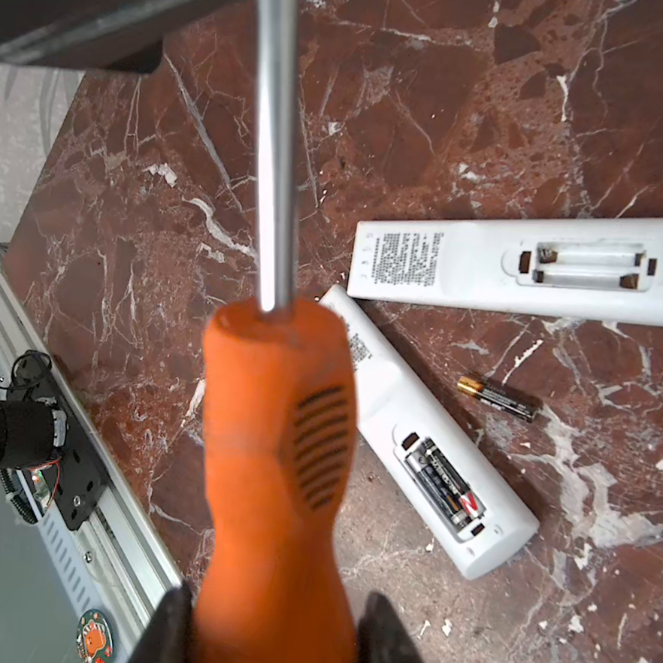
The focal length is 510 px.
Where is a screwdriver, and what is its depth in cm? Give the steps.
Location: (274, 637)
Opposite edges: (204, 340), (346, 339)
Size in pixels = √((346 − 204)² + (340 − 339)²) = 142 px
Actual size ≈ 1.9 cm
Distance from the camera = focal length × actual size ÷ size in pixels = 510 × 1.9 ÷ 142 = 6.8 cm
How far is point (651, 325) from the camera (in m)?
0.254
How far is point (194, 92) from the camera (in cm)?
49.1
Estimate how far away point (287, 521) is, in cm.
6.9
